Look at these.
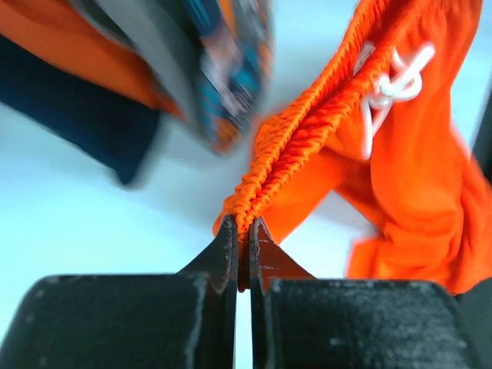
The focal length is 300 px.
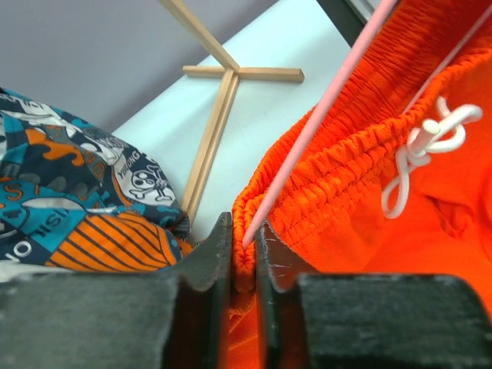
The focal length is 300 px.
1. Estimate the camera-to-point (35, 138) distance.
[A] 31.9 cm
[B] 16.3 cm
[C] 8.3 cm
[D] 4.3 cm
[A]
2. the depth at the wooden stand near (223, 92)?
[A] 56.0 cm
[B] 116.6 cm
[A]
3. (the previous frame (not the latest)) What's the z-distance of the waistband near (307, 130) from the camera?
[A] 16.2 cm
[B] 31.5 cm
[A]
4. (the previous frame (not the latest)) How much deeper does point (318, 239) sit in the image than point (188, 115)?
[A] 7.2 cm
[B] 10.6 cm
[A]
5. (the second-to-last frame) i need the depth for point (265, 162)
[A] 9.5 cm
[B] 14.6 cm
[B]
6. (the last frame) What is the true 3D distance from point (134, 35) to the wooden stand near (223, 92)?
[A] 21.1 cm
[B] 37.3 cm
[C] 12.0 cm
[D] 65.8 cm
[A]
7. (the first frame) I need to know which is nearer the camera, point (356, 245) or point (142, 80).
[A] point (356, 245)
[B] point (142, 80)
[B]
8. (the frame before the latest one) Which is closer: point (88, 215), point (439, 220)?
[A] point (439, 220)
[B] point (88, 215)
[A]
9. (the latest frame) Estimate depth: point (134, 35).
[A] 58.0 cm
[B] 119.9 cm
[A]
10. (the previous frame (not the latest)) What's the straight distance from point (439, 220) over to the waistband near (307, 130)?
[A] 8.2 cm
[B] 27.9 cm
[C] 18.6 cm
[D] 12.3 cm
[B]
